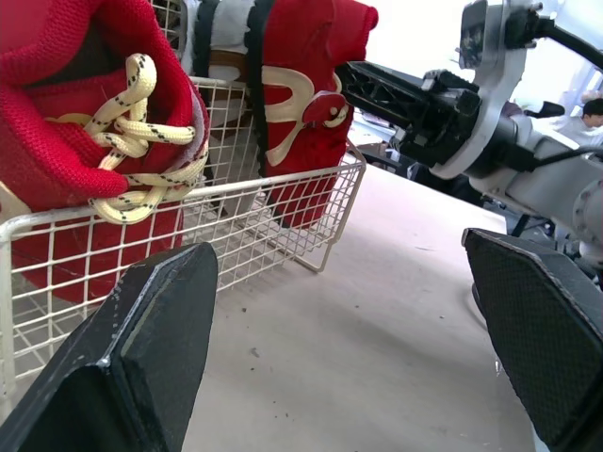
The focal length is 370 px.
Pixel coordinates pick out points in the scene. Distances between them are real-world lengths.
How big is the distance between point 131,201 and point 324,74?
0.151 meters

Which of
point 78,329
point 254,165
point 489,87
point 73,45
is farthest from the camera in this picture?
point 254,165

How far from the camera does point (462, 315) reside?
1.092ft

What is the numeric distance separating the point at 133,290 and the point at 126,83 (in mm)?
90

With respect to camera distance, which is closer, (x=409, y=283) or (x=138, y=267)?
(x=138, y=267)

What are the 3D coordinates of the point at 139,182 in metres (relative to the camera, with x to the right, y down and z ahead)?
(-0.062, -0.015, 0.138)

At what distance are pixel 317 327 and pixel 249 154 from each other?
14.6cm

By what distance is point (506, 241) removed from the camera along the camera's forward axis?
8.4 cm

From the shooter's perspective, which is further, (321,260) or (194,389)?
(321,260)

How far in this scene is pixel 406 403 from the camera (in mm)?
224

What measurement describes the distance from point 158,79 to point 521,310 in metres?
0.127

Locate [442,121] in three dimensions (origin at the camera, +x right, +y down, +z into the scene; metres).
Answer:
(0.085, -0.063, 0.228)

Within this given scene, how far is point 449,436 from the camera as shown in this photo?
21.0 centimetres

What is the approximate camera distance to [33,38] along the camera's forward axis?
93 mm

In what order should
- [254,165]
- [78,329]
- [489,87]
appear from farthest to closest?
[254,165]
[489,87]
[78,329]

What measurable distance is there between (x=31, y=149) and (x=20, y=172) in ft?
0.040

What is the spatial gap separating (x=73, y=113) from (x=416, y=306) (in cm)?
29.3

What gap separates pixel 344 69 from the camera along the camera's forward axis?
0.234 m

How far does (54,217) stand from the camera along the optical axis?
0.125m

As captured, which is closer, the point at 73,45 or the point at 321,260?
the point at 73,45

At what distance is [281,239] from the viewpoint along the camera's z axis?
0.360 m

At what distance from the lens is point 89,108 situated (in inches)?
4.83

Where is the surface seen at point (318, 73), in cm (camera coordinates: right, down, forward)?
(0.9, -9.4, 23.3)
